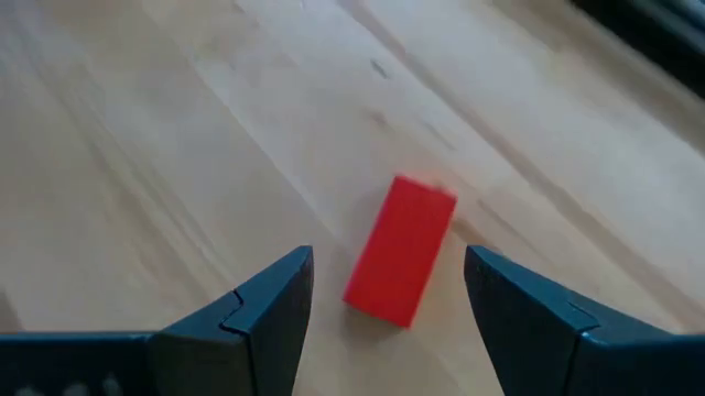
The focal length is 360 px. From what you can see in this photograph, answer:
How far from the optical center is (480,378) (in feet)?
0.498

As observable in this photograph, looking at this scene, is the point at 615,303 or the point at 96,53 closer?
the point at 615,303

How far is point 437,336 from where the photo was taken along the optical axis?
0.516ft

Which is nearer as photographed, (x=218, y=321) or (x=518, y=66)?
(x=218, y=321)

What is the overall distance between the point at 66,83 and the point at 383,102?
183 millimetres

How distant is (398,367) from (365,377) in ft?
0.049

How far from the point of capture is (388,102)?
7.57 inches

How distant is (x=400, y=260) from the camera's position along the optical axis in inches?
6.04

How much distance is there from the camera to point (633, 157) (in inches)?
7.02

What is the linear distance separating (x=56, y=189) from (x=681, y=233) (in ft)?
1.018

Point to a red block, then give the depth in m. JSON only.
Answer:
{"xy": [399, 267], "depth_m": 0.152}

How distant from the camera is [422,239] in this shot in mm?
156

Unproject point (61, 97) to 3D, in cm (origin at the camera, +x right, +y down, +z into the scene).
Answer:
(-16.9, -5.8, 20.1)

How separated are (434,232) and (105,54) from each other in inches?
8.46

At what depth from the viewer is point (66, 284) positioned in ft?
0.556

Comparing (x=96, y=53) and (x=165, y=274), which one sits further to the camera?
(x=96, y=53)

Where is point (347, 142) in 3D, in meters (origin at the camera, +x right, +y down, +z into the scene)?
(-0.006, -0.029, 0.186)

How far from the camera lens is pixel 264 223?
0.175 metres
